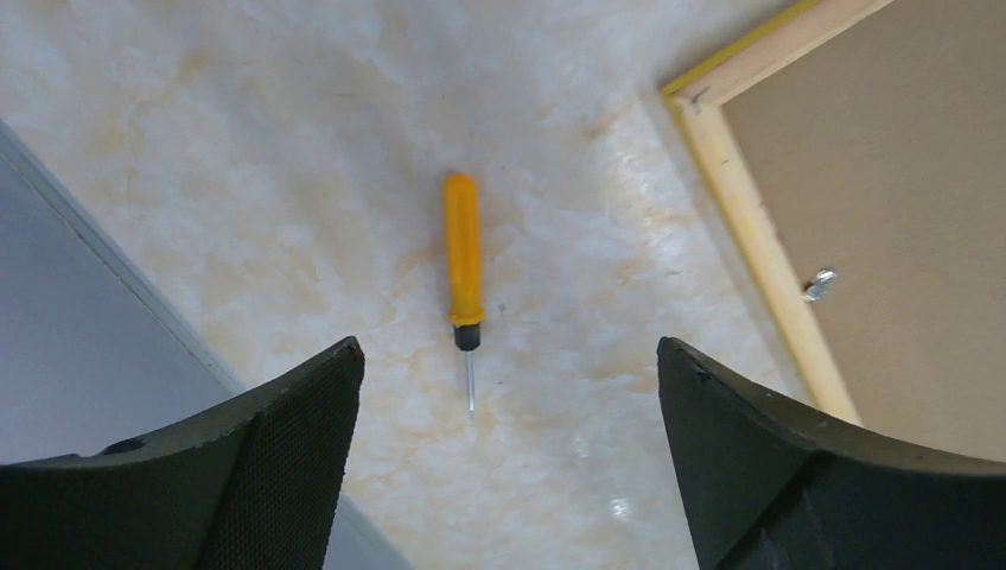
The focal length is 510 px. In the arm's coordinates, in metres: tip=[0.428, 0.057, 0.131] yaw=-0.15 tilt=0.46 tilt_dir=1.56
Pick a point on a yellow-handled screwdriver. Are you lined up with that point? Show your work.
Yellow-handled screwdriver: at (466, 314)
Where the gripper would land: (527, 232)
Gap right in the picture ~ -0.030 m
Gap up in the picture ~ -0.039 m
Picture right, in the arm's axes = (cos(yaw), sin(yaw)) = (cos(-0.15), sin(-0.15)) = (0.989, -0.149)
Picture up, in the arm's axes = (-sin(yaw), cos(yaw)) = (0.149, 0.989)
Move = gap right * picture right + gap up * picture up = -0.030 * (0.989, -0.149) + (-0.039) * (0.149, 0.989) = (-0.035, -0.034) m
New position = tip + move = (0.428, 0.057) + (-0.035, -0.034) = (0.393, 0.023) m
Distance to move = sqrt((-0.035)**2 + (-0.034)**2) = 0.049 m
Lined up (within 0.02 m)? 0.049 >= 0.02, so no
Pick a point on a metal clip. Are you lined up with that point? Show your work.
Metal clip: at (826, 276)
Where the gripper would land: (527, 232)
Gap right in the picture ~ 0.149 m
Gap up in the picture ~ -0.020 m
Picture right, in the arm's axes = (cos(yaw), sin(yaw)) = (cos(-0.15), sin(-0.15)) = (0.989, -0.149)
Picture up, in the arm's axes = (-sin(yaw), cos(yaw)) = (0.149, 0.989)
Move = gap right * picture right + gap up * picture up = 0.149 * (0.989, -0.149) + (-0.020) * (0.149, 0.989) = (0.144, -0.042) m
New position = tip + move = (0.428, 0.057) + (0.144, -0.042) = (0.572, 0.015) m
Distance to move = sqrt(0.144**2 + (-0.042)**2) = 0.150 m
Lined up (within 0.02 m)? 0.150 >= 0.02, so no
